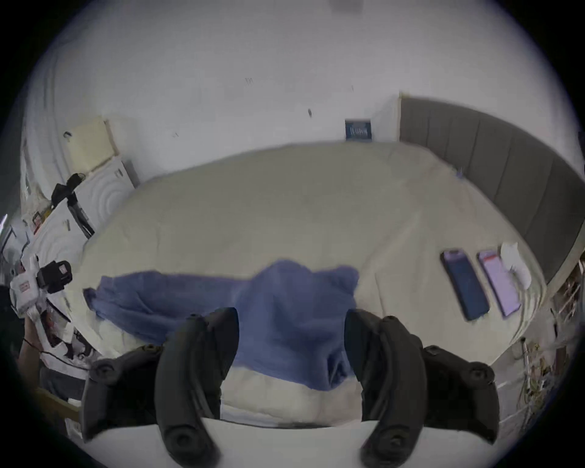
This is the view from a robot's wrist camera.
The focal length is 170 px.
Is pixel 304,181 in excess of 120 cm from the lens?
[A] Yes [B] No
[B] No
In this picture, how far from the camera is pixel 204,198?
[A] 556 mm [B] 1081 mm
[A] 556 mm
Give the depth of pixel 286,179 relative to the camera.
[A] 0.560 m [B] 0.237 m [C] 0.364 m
[A] 0.560 m
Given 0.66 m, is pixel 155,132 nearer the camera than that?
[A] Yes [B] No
[B] No
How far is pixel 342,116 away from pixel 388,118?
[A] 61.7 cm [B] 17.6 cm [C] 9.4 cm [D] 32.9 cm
[D] 32.9 cm
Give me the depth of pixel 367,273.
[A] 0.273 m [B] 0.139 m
[A] 0.273 m
